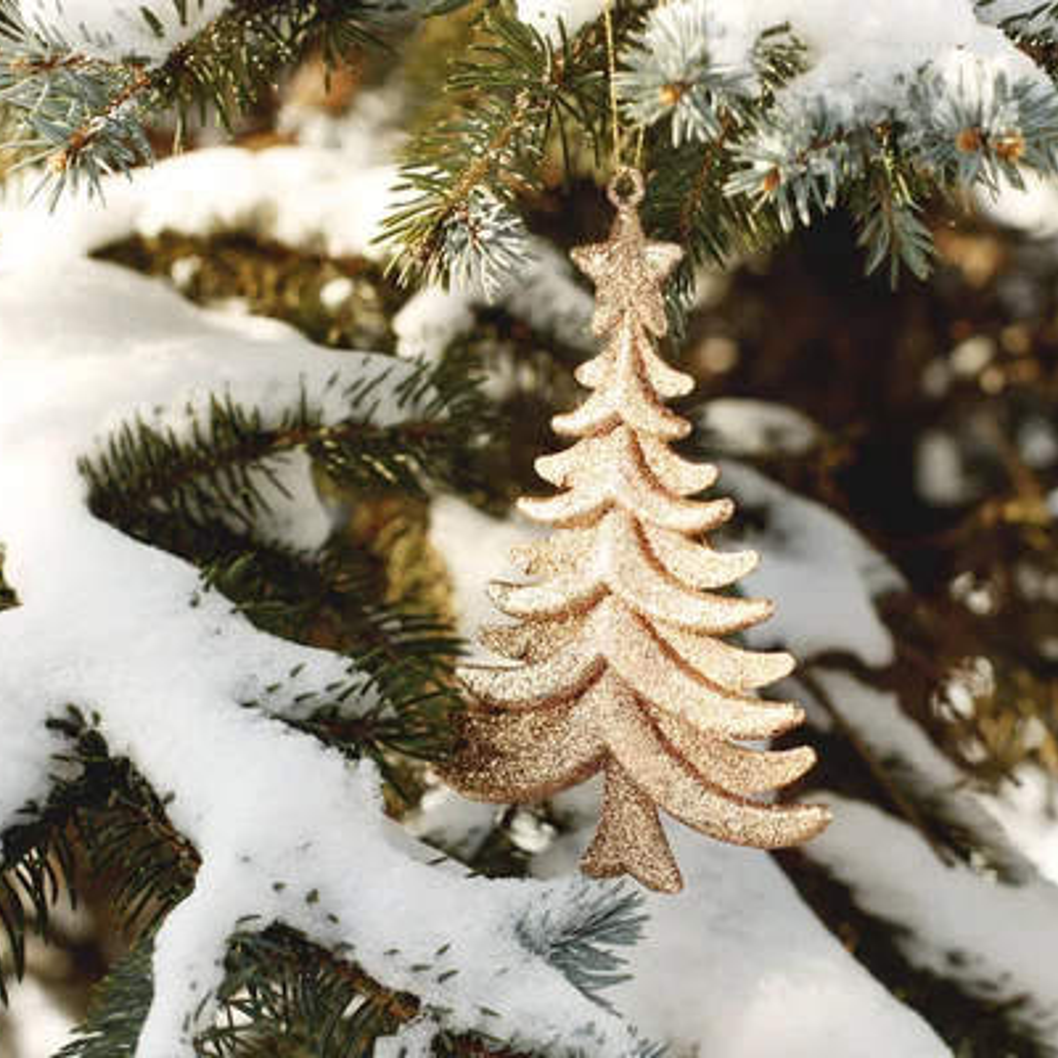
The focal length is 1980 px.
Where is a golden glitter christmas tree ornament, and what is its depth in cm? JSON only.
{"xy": [633, 614], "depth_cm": 34.3}
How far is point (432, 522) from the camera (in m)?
0.472
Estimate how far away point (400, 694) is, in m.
0.345
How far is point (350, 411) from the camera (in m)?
0.404
